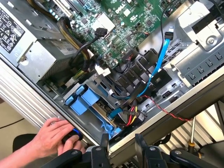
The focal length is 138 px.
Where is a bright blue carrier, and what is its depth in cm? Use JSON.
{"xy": [87, 99], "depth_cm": 25.2}
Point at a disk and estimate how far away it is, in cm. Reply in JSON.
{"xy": [102, 108], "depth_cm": 25.9}
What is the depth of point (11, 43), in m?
0.226
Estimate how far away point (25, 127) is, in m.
1.530
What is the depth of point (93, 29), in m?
0.342
